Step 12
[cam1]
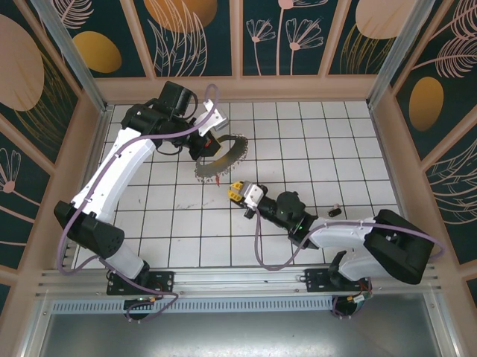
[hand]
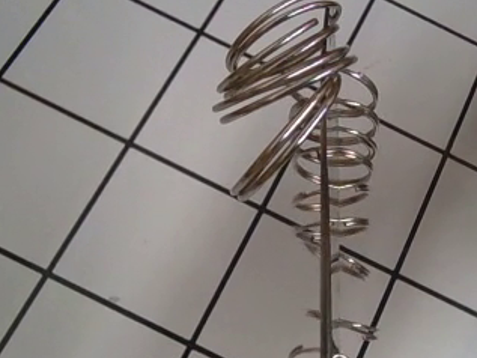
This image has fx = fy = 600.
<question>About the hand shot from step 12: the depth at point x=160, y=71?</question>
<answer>0.437 meters</answer>
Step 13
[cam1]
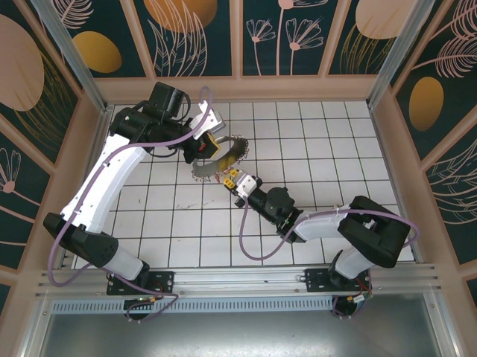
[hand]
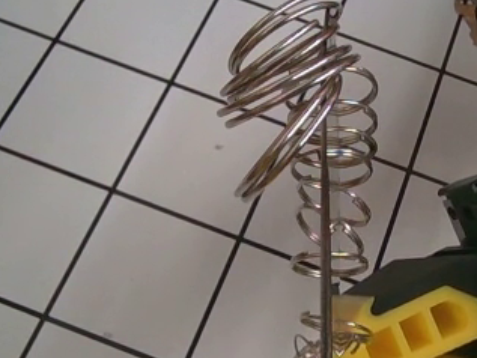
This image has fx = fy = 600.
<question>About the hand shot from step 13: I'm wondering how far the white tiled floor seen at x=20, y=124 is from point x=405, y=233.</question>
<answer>0.301 meters</answer>
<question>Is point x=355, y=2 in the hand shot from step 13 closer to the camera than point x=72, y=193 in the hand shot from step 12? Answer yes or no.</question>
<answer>No</answer>
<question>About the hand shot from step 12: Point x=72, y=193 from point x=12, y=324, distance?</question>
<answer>0.089 meters</answer>
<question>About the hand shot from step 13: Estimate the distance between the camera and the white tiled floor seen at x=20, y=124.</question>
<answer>0.474 meters</answer>
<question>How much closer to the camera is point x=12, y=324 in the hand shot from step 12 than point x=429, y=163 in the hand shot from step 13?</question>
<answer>0.081 meters</answer>
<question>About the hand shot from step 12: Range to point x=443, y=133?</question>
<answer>0.428 meters</answer>
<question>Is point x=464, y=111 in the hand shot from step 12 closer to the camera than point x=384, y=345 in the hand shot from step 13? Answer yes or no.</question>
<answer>No</answer>
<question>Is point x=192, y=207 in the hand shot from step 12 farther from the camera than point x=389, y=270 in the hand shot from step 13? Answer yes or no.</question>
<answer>Yes</answer>
